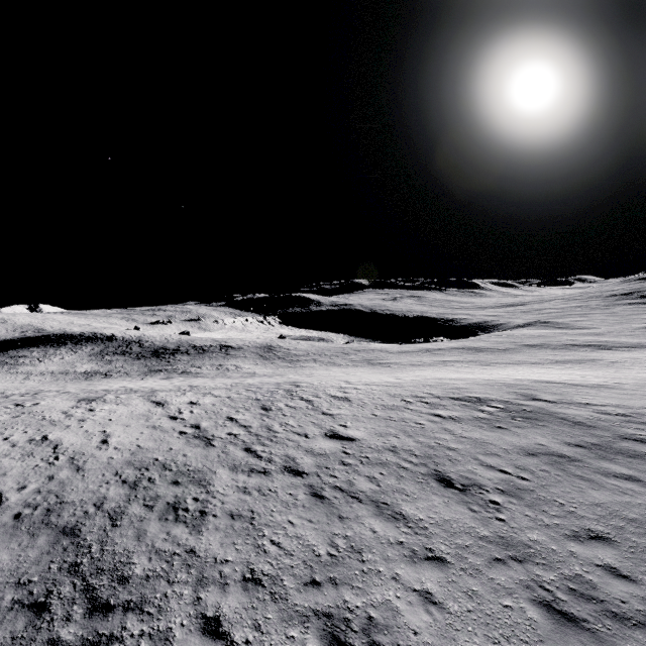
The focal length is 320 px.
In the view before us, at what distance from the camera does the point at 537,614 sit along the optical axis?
19.7ft

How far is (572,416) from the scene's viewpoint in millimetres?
15312

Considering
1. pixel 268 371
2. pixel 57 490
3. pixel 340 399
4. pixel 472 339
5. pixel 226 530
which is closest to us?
pixel 226 530

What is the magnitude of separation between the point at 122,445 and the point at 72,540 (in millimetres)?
5314

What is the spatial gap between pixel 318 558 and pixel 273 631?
1774 mm

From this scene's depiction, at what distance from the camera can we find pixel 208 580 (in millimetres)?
6898

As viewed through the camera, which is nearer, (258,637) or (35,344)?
(258,637)

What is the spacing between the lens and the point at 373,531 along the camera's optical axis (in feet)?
26.9

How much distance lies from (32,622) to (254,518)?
453 centimetres

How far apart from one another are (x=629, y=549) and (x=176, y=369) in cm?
5146

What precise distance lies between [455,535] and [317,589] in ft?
12.0

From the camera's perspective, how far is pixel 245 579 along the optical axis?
22.7 feet

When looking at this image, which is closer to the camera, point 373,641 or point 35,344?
point 373,641

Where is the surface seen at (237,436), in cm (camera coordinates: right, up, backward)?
(-365, -486, -1382)

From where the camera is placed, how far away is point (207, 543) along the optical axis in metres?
7.93

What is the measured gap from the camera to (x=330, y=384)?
2562 centimetres

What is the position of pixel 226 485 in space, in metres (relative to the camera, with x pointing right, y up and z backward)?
(-3.07, -5.15, -10.27)

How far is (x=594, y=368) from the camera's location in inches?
1288

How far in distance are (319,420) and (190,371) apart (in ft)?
121

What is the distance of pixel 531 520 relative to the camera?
844 cm

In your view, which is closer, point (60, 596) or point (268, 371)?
point (60, 596)

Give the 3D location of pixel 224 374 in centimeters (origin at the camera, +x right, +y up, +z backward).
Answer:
(-1301, -687, -4269)

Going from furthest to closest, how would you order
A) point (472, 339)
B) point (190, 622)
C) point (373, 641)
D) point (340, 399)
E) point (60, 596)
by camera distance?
1. point (472, 339)
2. point (340, 399)
3. point (60, 596)
4. point (190, 622)
5. point (373, 641)
